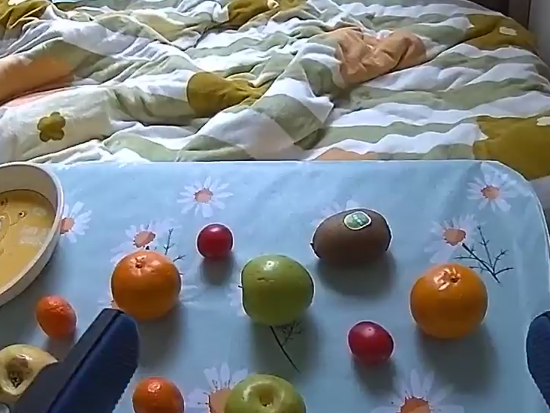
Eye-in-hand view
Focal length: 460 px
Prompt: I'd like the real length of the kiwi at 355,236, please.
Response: Approximately 6.5 cm.

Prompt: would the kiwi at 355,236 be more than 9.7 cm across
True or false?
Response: false

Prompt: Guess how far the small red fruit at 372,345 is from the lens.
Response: Approximately 31.4 cm.

